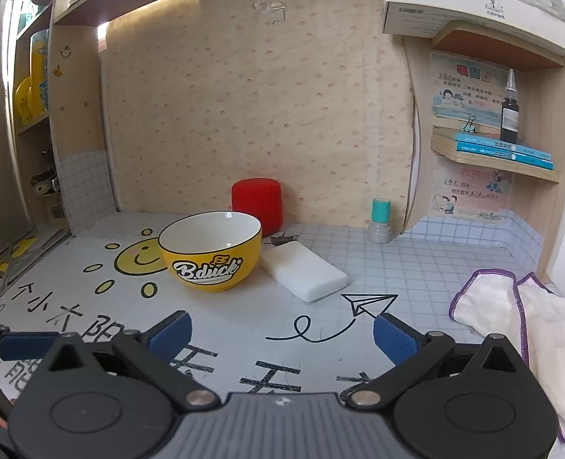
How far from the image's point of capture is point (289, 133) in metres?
0.42

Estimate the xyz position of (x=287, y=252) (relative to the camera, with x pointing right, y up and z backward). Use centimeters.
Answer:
(0.6, -2.8, -34.5)

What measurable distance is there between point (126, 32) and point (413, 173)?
603mm

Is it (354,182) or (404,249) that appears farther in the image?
(354,182)

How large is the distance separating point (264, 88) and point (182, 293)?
32.0 cm

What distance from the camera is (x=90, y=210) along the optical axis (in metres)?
0.49

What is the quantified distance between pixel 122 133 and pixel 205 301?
42.8 centimetres

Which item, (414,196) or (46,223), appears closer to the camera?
(414,196)

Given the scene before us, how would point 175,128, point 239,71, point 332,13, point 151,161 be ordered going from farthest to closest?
point 151,161 → point 175,128 → point 239,71 → point 332,13

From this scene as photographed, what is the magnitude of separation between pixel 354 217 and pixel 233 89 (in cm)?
28.8

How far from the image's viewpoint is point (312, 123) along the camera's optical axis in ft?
1.33

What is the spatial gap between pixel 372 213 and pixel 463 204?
151mm

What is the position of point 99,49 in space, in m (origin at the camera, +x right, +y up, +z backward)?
(-0.398, 0.404, -0.423)

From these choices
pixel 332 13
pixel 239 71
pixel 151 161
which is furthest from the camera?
pixel 151 161

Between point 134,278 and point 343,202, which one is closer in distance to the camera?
point 134,278

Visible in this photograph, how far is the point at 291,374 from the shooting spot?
0.20m

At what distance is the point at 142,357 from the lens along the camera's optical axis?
0.06 meters

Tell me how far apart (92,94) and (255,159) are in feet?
1.31

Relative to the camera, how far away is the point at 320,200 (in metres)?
0.46

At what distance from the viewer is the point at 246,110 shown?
42.2 cm

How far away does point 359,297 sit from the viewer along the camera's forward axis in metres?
0.29

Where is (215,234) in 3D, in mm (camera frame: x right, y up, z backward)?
(-83, -6, -344)

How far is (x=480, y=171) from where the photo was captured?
341 millimetres
